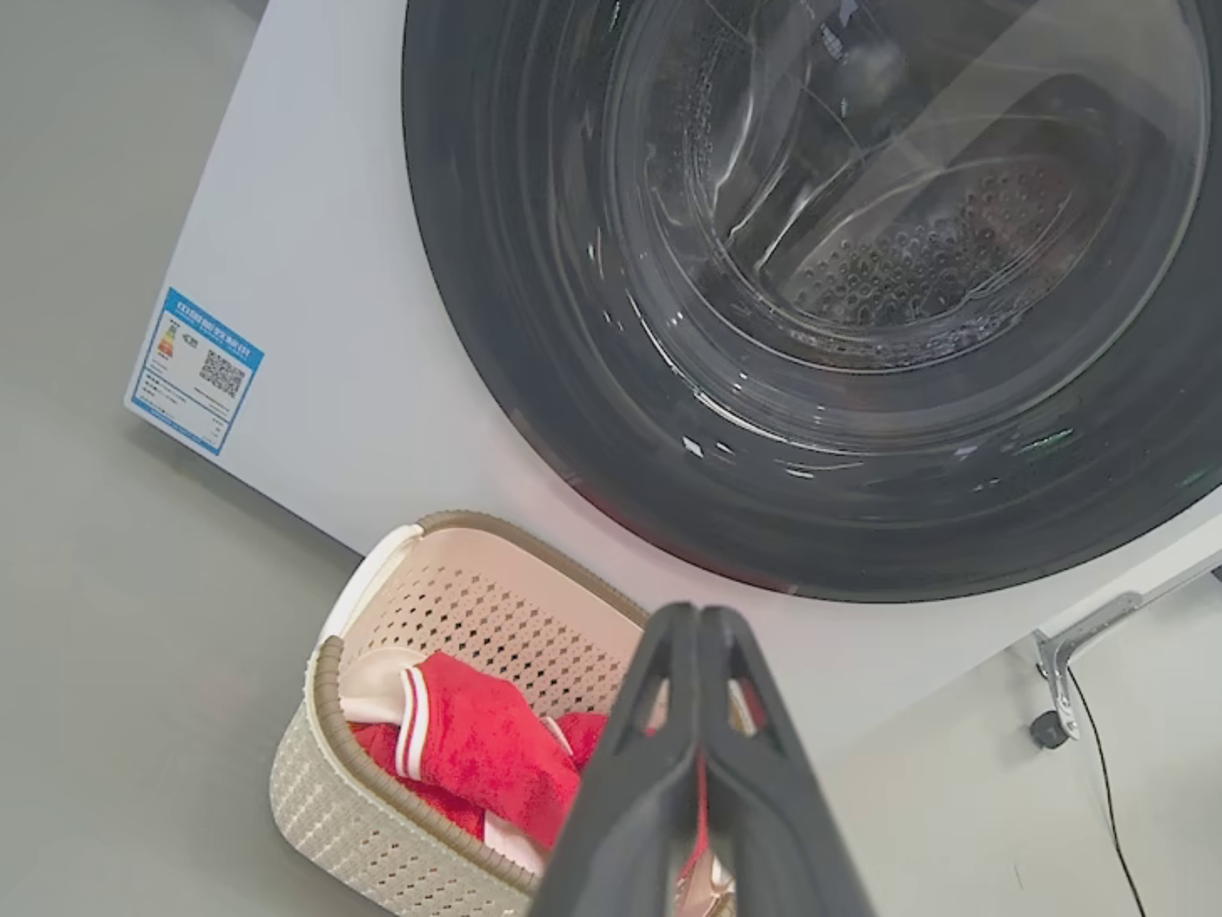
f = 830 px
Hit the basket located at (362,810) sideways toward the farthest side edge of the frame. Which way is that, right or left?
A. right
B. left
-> A
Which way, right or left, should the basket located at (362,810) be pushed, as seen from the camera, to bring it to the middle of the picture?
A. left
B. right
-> B
